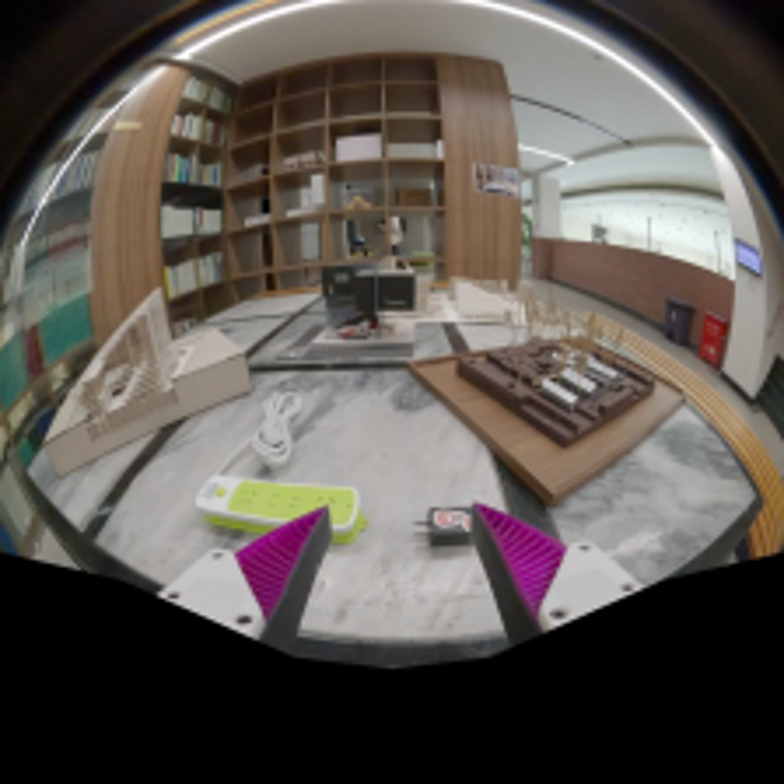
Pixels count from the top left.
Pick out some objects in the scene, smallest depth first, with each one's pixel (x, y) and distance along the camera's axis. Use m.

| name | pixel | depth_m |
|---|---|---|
| green power strip | [229, 502] | 0.292 |
| wooden board | [551, 470] | 0.356 |
| white coiled cable | [274, 442] | 0.390 |
| brown architectural model | [561, 390] | 0.468 |
| white architectural model | [474, 299] | 1.143 |
| white box | [369, 145] | 2.172 |

